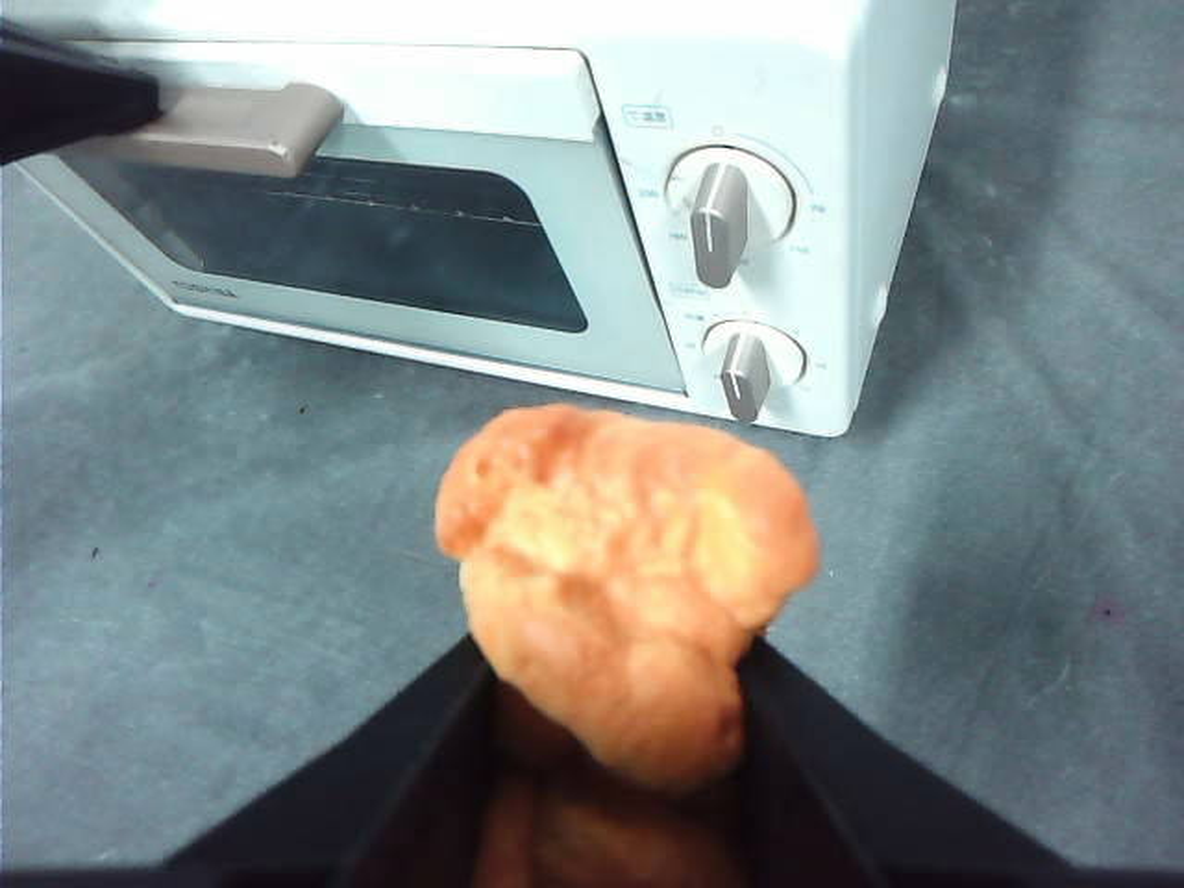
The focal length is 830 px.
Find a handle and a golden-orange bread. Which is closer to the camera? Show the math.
Handle: pixel (228, 130), depth ≈ 24.3 cm
Golden-orange bread: pixel (631, 546), depth ≈ 9.9 cm
Compare the depths: 9.9 < 24.3
Closer: golden-orange bread
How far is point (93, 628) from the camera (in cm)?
40.0
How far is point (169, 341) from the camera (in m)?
0.49
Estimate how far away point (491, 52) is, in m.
0.22
